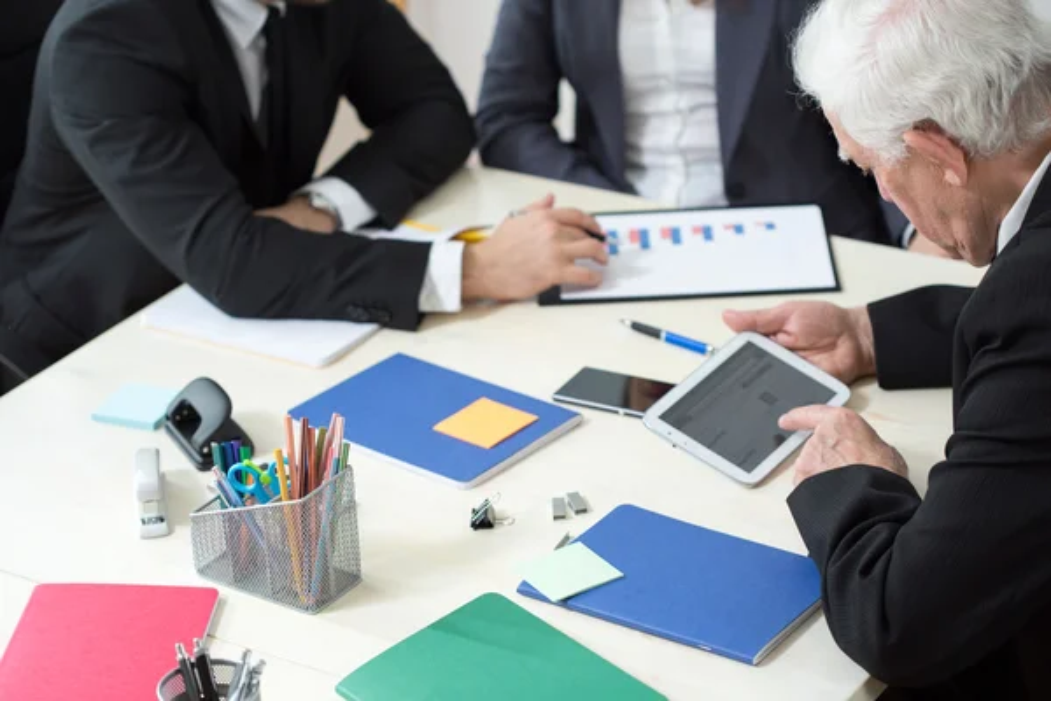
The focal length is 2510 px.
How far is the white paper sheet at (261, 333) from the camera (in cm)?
377.8
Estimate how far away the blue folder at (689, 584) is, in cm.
314.7
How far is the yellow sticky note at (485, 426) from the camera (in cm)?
347.7
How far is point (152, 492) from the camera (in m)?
3.276
